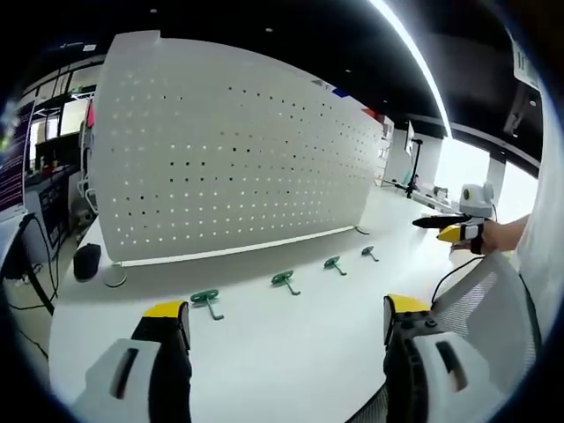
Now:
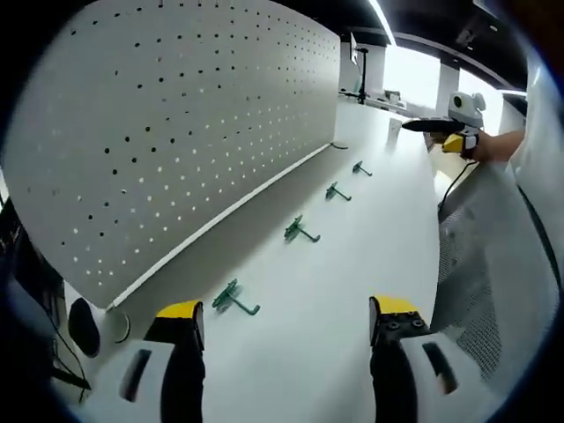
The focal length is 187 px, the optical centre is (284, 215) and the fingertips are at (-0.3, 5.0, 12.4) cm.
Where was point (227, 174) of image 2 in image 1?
[249, 221]
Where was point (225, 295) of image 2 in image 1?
[204, 298]
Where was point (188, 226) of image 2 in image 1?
[204, 244]
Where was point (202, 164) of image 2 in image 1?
[232, 204]
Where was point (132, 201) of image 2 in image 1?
[174, 205]
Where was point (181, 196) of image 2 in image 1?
[209, 221]
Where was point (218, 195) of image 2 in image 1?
[236, 233]
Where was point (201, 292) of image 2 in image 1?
[188, 289]
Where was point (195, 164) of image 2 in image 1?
[227, 202]
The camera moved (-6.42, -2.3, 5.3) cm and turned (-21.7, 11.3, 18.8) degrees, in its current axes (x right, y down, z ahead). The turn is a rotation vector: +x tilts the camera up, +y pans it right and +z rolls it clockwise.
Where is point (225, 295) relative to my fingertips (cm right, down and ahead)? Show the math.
In image 1: (204, 298)
Lens distortion: too large to triangulate
Depth by eye ~ 19.0 cm
Right of the camera ~ -6.7 cm
Down from the camera ~ 9.1 cm
Offset = (right, down, depth) - fingertips = (-6.7, 9.1, 19.0) - (-0.3, 5.0, 12.4) = (-6.4, 4.1, 6.6) cm
Would closing now pinch that exact spot? no
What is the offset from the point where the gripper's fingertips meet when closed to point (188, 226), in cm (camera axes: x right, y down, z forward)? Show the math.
In image 1: (204, 244)
Lens distortion: too large to triangulate
Depth by eye ~ 24.8 cm
Right of the camera ~ -14.2 cm
Down from the camera ~ 1.6 cm
Offset = (right, down, depth) - fingertips = (-14.2, 1.6, 24.8) - (-0.3, 5.0, 12.4) = (-13.9, -3.4, 12.4) cm
Would closing now pinch that exact spot? no
